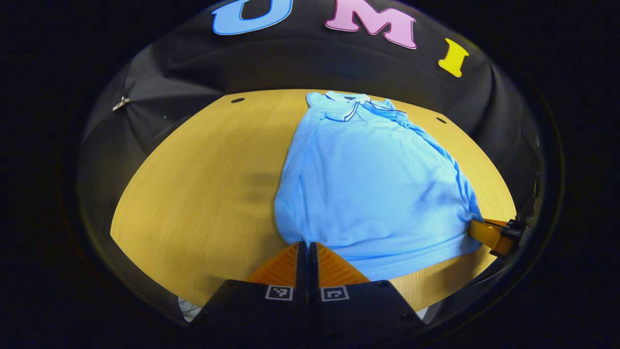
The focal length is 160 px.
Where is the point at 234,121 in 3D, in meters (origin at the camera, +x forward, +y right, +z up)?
(0.333, -0.198, 0.158)

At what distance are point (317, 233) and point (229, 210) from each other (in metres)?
0.113

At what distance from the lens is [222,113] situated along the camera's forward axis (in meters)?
0.376

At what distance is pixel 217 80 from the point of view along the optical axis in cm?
42.6

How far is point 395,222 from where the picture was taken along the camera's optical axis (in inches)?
6.52

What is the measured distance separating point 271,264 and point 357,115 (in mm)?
392

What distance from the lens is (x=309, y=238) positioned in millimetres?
155

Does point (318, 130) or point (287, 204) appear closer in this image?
point (287, 204)

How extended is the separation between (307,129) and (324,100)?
21.3 centimetres

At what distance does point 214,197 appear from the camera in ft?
0.603

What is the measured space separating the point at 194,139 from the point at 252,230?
300 millimetres

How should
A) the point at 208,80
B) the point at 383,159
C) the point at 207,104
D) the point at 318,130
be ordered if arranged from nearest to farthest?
the point at 383,159
the point at 318,130
the point at 208,80
the point at 207,104

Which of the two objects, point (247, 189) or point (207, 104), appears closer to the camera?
point (247, 189)

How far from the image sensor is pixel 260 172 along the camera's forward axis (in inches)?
8.62

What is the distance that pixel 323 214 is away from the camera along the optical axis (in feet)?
0.577

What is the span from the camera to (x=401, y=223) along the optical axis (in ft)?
0.538

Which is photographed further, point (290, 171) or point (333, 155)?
point (333, 155)

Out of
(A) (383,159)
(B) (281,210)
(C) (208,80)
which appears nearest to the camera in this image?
(B) (281,210)

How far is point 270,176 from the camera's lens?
8.46 inches

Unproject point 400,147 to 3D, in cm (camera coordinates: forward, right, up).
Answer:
(26.7, 17.0, 6.8)

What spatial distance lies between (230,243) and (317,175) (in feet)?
0.495

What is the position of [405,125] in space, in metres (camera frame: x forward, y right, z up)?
(0.327, 0.233, 0.151)

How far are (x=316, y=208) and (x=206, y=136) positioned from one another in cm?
31.3
